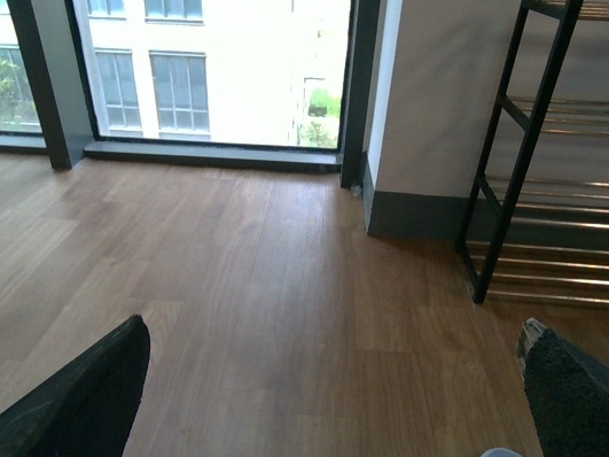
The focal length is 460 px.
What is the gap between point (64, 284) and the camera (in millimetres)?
881

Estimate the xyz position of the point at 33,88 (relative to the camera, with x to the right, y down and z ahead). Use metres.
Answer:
(-0.793, -0.408, 1.311)

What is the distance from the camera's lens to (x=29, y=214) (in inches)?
44.53

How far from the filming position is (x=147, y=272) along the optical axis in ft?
3.032

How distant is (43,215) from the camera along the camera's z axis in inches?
44.39

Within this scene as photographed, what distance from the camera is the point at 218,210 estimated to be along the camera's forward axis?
118.7 cm

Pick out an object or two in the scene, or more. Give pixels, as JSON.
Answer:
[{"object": "pale building", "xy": [170, 74]}]

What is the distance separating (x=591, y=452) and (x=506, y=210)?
0.752 m

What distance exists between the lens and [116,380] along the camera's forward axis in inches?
3.24

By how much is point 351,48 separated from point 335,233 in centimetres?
56.5

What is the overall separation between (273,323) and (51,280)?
18.11 inches

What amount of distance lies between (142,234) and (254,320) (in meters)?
0.410

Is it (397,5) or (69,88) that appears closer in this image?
(397,5)

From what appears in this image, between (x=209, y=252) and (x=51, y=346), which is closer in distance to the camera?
(x=51, y=346)

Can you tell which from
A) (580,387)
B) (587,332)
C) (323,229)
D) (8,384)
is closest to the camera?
(580,387)

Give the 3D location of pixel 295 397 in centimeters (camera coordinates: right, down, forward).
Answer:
(-1.4, 25.1, 67.5)

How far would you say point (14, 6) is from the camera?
1.199 metres

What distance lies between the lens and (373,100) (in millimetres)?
1203
